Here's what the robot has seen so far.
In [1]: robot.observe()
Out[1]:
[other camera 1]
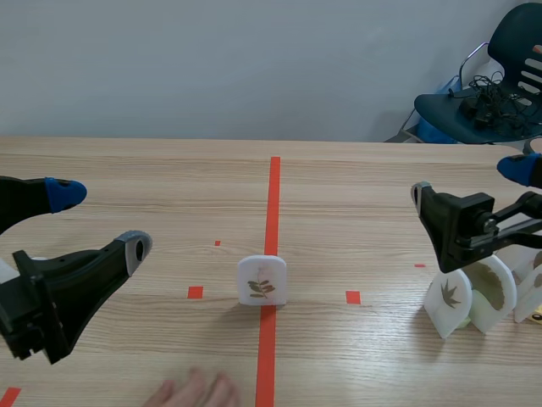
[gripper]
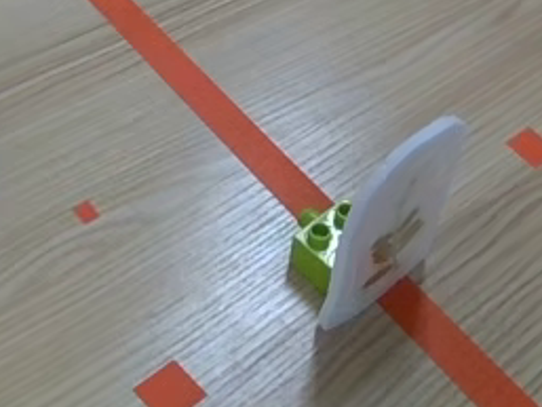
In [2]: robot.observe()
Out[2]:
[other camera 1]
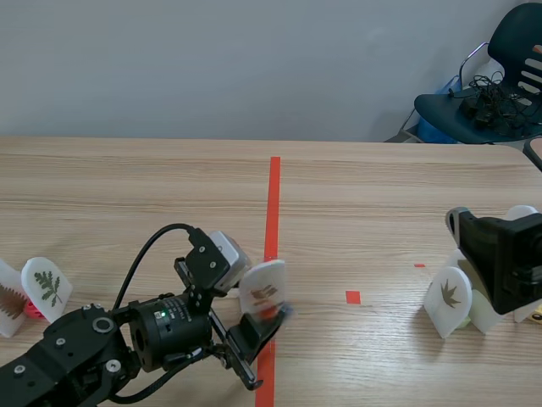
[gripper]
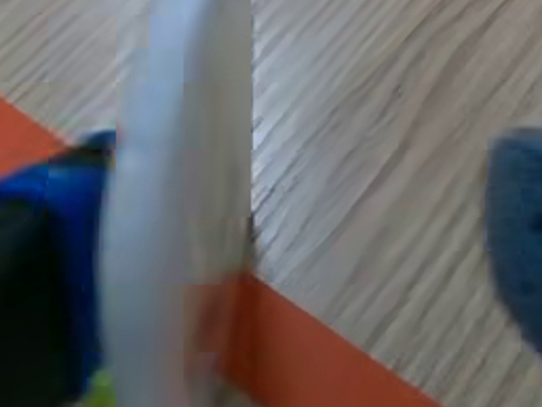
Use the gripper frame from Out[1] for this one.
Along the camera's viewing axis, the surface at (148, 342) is 329 mm out.
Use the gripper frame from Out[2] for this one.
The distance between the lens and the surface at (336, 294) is 166 mm.
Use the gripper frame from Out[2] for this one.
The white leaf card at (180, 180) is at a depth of 93 mm.
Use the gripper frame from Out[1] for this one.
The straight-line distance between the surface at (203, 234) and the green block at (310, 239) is 49 mm.
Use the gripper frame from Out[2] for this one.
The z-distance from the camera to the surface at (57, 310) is 111 mm.
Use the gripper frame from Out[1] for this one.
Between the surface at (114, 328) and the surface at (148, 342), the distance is 15 mm.
